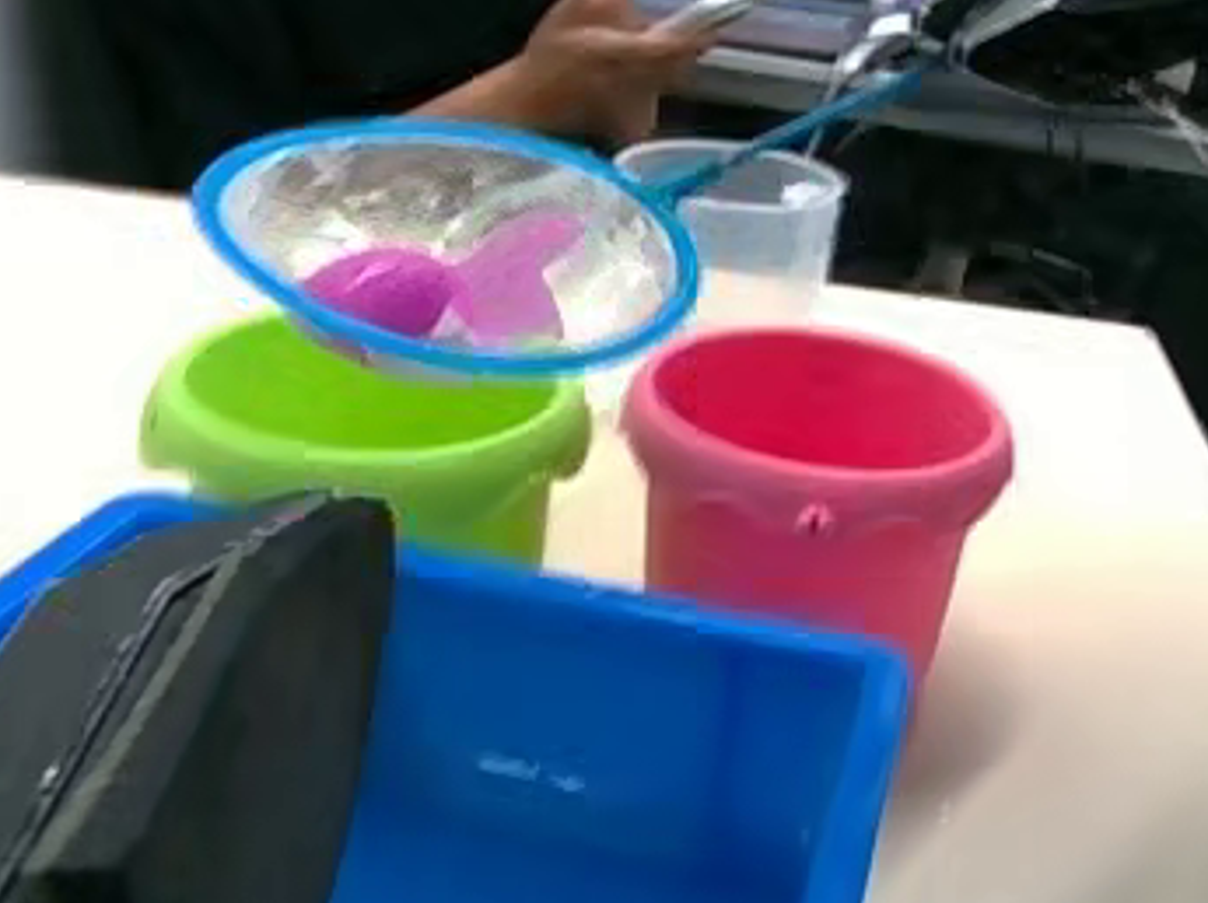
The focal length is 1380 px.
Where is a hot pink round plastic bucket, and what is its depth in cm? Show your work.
Pixel: (758, 509)
Opposite edges: (625, 418), (968, 529)
Size in the image = √((968 - 625)² + (529 - 418)²) = 361 px
True size ≈ 9.8 cm
Distance from the camera = focal length × true size / size in the image = 1380 × 9.8 / 361 = 37.5 cm
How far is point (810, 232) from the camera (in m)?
0.557
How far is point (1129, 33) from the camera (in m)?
0.308
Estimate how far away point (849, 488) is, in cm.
35.1
